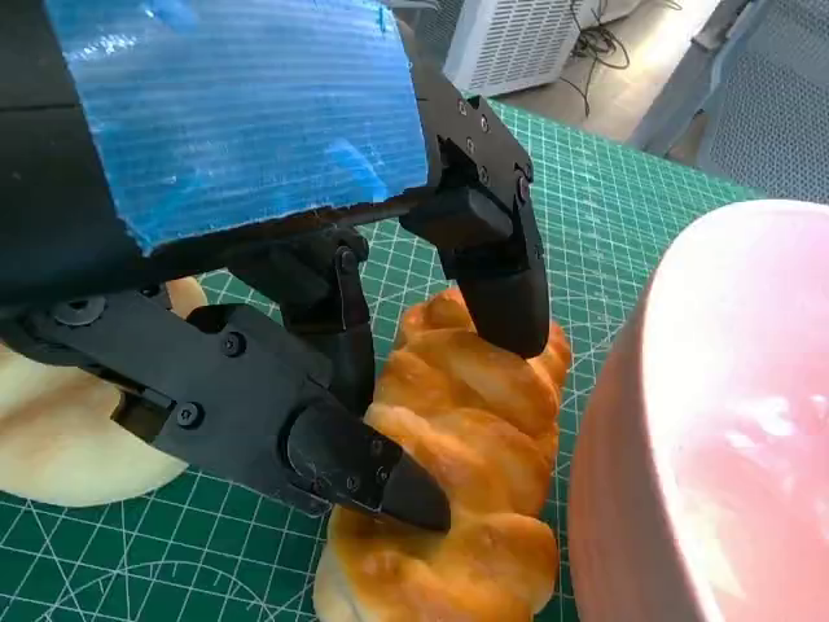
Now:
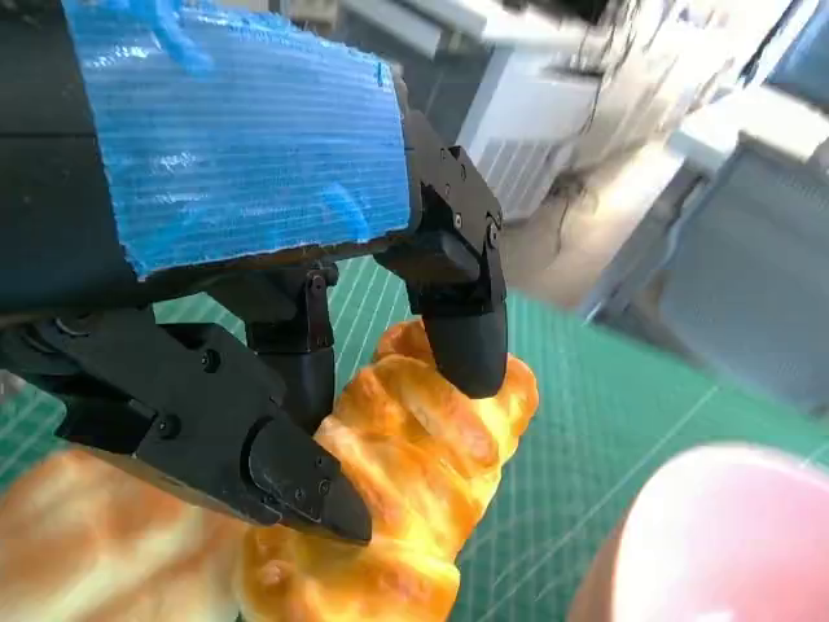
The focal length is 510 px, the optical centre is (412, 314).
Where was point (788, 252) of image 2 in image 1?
out of view
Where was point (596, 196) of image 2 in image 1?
[627, 50]
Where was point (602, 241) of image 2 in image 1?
[635, 101]
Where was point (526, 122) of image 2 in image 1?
out of view
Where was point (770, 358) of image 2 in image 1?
[824, 197]
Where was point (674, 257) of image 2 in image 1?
[716, 93]
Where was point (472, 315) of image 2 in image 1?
moved
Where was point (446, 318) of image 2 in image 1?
moved
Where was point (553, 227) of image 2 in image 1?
[580, 89]
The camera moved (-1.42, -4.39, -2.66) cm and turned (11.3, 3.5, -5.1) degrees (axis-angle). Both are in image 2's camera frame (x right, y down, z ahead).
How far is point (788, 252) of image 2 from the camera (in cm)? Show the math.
Same point in image 1: out of view, so can't triangulate
Depth ≈ 84.7 cm
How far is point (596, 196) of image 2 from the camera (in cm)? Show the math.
Same point in image 1: (627, 50)
Lens distortion: small
Without the rotation = (627, 50) rotated by (-11.3, -3.5, 5.1) degrees = (593, 188)
Disparity in y = 188 − 196 = -8 px, too small to triangulate
Depth ≈ 261.7 cm
